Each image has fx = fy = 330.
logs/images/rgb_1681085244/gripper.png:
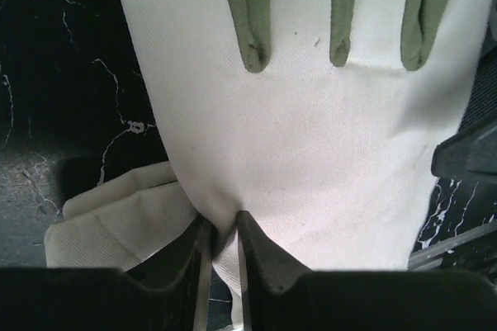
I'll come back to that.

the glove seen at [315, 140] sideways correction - 1.7 inches right
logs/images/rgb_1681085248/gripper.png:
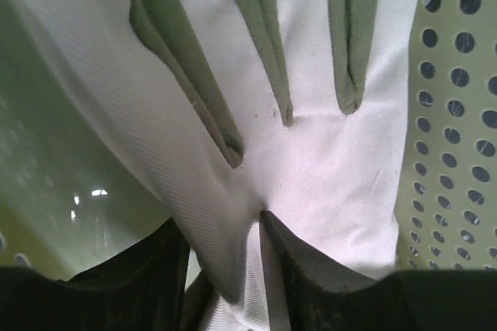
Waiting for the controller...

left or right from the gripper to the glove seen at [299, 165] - right
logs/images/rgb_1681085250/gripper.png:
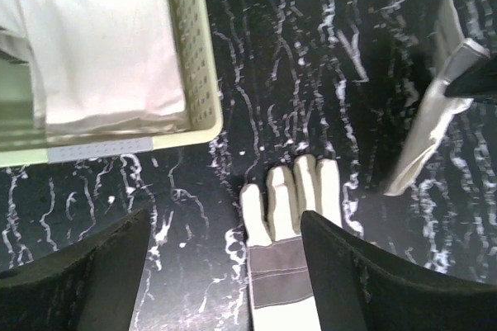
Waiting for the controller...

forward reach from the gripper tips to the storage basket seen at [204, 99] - 6.8 inches
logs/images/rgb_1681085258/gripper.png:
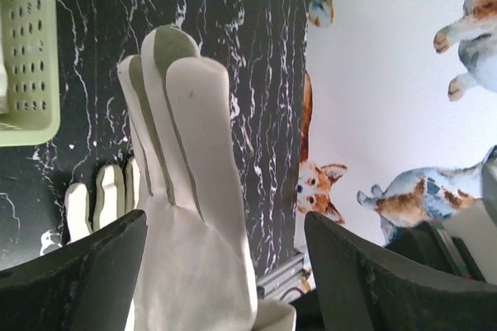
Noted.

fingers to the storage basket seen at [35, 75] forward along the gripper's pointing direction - 5.5 inches
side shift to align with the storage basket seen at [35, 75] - 6.0 inches left
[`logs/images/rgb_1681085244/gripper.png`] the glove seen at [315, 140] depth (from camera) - 6.2 inches
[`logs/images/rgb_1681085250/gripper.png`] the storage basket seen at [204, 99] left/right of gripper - left
